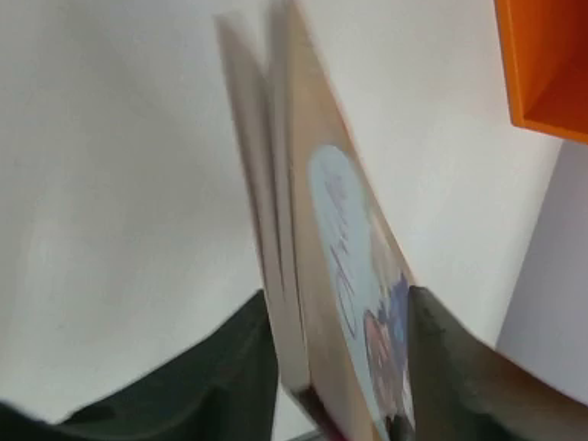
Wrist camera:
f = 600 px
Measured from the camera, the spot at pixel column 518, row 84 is 20.5 in away.
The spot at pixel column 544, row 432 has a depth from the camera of 2.4 in.
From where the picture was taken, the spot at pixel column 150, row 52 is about 11.1 in away.
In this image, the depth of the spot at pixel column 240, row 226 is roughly 14.1 in.
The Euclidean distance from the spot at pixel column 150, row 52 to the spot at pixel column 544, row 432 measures 10.3 in.
